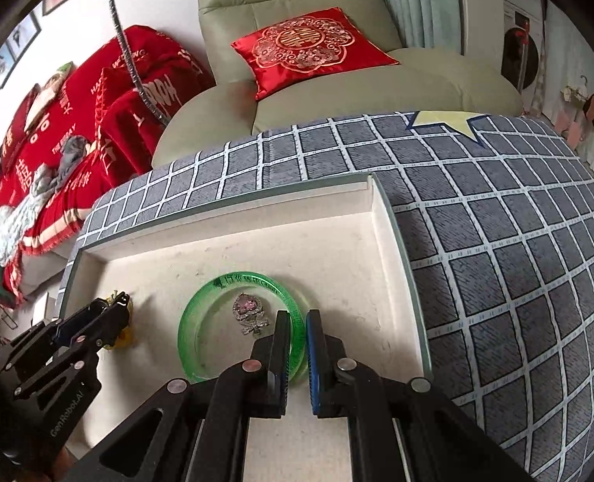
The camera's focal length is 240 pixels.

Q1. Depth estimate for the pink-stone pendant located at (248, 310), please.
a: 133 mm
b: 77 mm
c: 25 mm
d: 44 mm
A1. a

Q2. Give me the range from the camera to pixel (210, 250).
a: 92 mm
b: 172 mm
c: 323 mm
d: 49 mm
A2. b

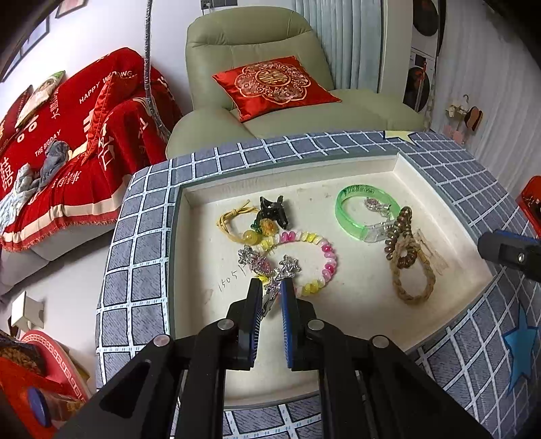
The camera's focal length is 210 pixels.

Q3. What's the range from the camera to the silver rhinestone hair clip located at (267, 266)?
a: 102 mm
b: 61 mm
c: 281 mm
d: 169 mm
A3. d

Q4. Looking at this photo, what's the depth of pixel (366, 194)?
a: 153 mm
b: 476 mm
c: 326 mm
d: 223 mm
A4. d

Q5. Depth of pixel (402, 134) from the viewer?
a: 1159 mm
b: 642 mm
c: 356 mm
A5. c

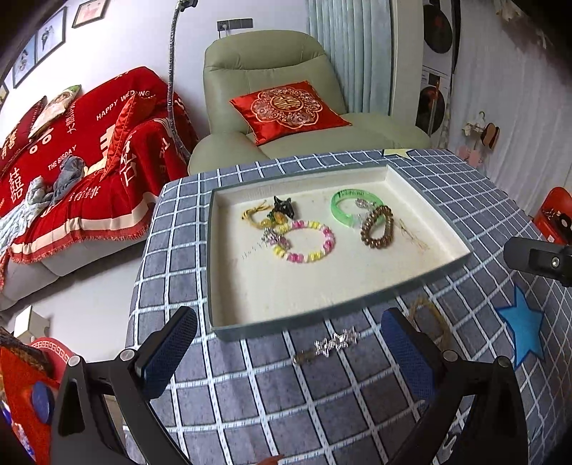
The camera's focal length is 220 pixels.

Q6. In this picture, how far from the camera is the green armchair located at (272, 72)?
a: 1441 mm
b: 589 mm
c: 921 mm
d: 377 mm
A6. c

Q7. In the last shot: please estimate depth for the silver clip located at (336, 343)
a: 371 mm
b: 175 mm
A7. b

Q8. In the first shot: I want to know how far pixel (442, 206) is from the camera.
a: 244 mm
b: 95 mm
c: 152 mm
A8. c

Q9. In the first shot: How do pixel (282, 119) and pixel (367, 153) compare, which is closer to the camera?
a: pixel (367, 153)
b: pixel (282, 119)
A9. a

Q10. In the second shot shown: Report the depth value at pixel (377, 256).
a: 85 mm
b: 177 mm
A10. b

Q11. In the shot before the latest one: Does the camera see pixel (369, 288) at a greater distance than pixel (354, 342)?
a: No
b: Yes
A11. b

